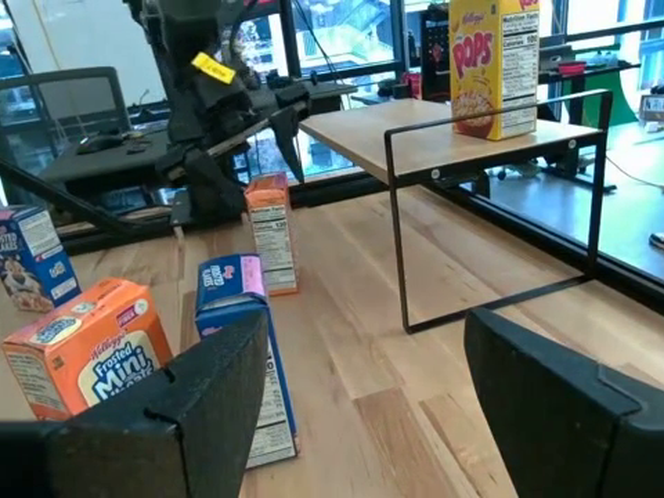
What's the camera's distance to the point at [80, 107]? Measure in millimetres.

Close to 1586 millimeters.

Now find how far the point at [137, 430] is from the point at [80, 107]. Measure in millimetres.

Estimated: 1840 millimeters.

Estimate how far from the lens the point at [509, 263] is. Measure in millimetres.

I'd say 504 millimeters.

Estimate how far the point at [49, 256] lies from the point at [646, 105] in the physical scene. Measure in millimetres.

Approximately 4932 millimeters.

Which sits in front relative to the camera, the point at [652, 401] or the point at [646, 105]?

The point at [652, 401] sits closer.

What's the camera depth reading for the point at [365, 292]? Measure in millimetres.

I'd say 487 millimeters.

Does the point at [137, 430] appear deeper in the image than the point at [49, 256]?

no

